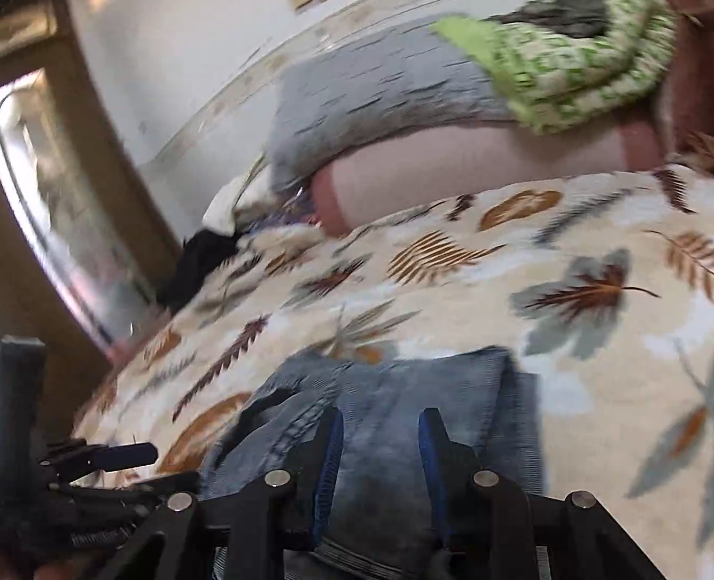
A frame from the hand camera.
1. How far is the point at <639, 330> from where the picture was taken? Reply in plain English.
Roughly 7.6 inches.
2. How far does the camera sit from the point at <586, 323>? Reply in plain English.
Roughly 9.0 inches from the viewpoint.
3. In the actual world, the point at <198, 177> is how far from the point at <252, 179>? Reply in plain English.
My estimate is 21.2 inches.
